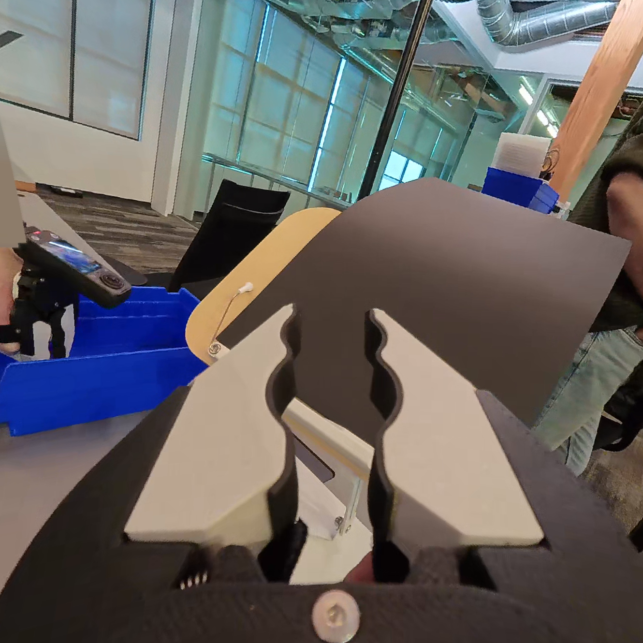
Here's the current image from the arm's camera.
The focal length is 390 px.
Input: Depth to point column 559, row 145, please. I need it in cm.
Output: ~226.0 cm
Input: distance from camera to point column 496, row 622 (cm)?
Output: ~4.6 cm
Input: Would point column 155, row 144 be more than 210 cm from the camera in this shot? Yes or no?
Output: Yes
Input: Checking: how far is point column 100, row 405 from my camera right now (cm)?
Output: ~48.3 cm
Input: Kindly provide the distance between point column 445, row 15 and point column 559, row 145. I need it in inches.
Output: ~63.2 in
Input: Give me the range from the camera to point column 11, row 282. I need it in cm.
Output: ~44.3 cm
